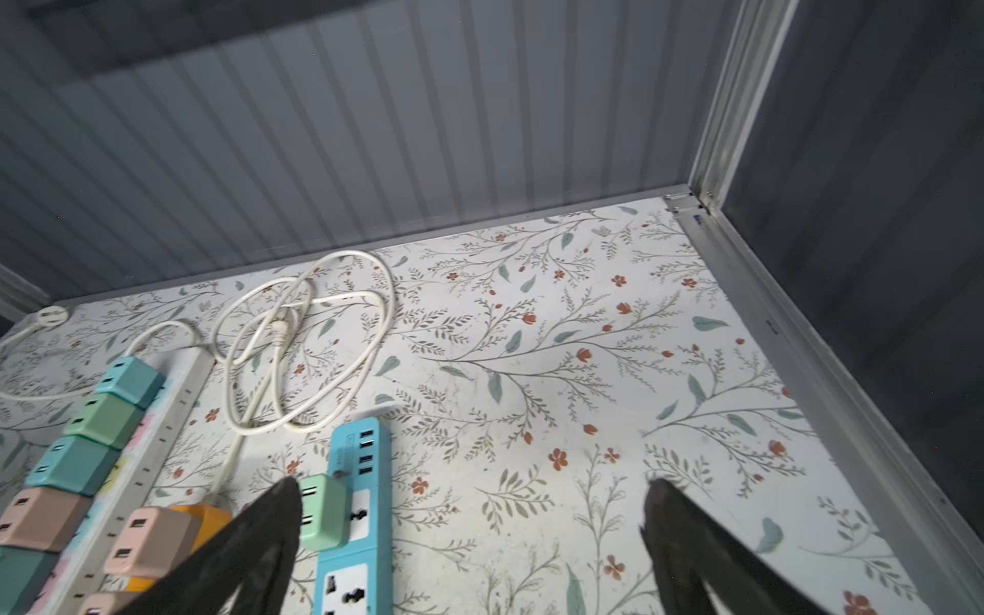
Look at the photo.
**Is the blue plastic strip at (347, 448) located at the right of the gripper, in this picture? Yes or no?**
No

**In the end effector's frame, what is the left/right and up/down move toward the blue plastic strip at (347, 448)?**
Left by 12.4 cm, then down by 17.3 cm

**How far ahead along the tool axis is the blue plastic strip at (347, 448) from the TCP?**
17.1 cm

